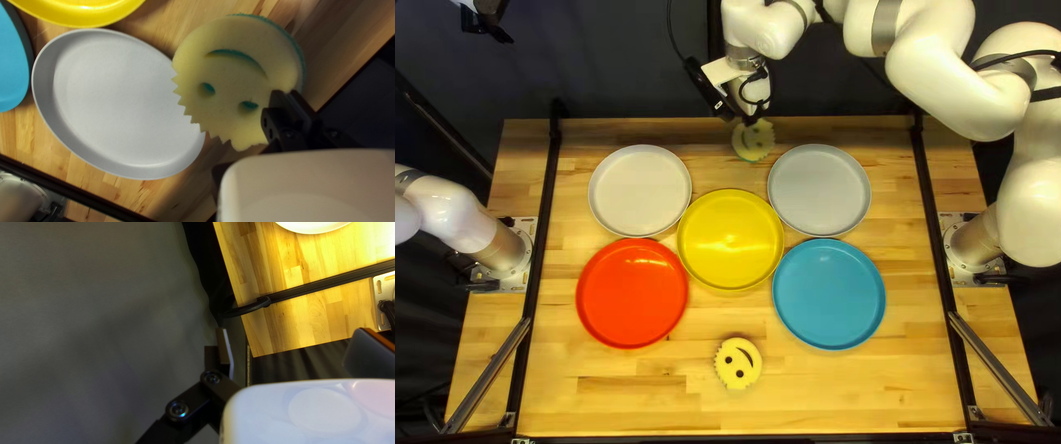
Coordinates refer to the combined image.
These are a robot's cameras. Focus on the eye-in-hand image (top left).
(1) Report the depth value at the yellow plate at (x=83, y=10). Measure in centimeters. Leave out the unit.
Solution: 25.2
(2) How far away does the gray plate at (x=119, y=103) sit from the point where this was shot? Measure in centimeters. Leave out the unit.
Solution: 32.0
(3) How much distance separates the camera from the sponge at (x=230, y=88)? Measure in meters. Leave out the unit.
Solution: 0.158
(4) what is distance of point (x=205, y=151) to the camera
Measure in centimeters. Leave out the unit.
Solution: 34.7
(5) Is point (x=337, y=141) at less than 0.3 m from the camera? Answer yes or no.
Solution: yes
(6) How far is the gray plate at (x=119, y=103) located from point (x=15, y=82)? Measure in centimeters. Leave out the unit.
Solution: 16.6
